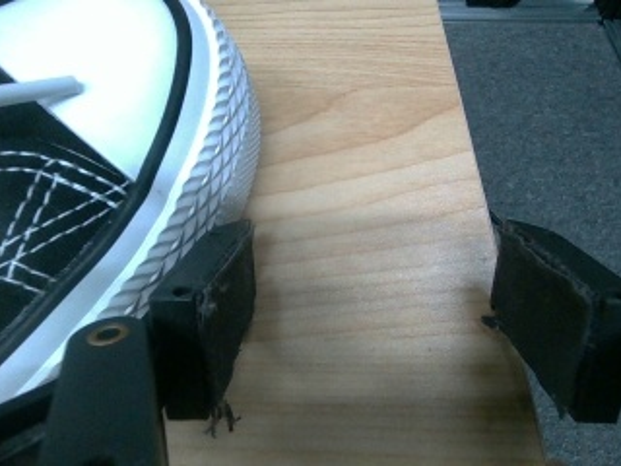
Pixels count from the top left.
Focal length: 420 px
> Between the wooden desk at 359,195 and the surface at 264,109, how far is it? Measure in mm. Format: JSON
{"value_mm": 46}
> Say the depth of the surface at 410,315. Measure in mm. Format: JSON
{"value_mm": 104}
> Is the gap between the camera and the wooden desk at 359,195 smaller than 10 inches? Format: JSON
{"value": true}
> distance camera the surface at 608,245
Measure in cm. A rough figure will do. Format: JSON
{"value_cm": 73}
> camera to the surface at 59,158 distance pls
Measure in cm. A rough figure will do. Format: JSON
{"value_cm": 9}
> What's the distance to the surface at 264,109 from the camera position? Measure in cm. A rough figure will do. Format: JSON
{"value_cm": 14}
